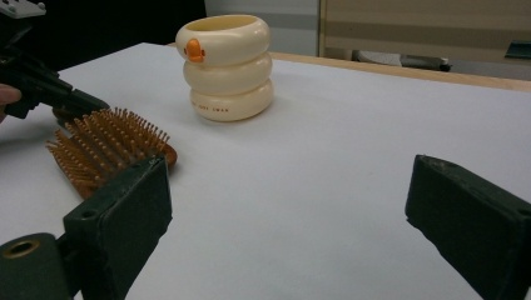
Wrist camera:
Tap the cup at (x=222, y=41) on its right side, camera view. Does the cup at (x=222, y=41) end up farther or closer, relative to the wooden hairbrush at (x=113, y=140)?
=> closer
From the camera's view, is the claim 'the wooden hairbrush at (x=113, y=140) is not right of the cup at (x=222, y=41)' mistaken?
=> no
